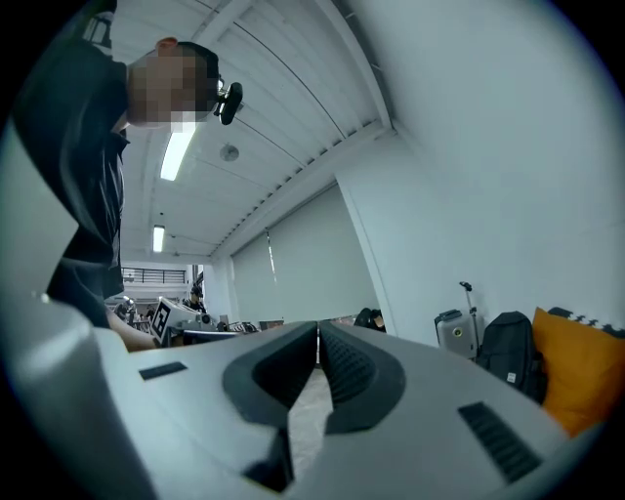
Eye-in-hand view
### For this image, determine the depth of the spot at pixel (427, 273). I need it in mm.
around 1112mm

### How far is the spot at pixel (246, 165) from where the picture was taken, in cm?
around 171.4cm

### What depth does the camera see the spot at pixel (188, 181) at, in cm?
around 156.2cm

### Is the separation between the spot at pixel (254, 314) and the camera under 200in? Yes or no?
yes

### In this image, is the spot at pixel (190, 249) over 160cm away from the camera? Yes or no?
yes

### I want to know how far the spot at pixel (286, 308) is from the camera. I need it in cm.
around 220.7cm

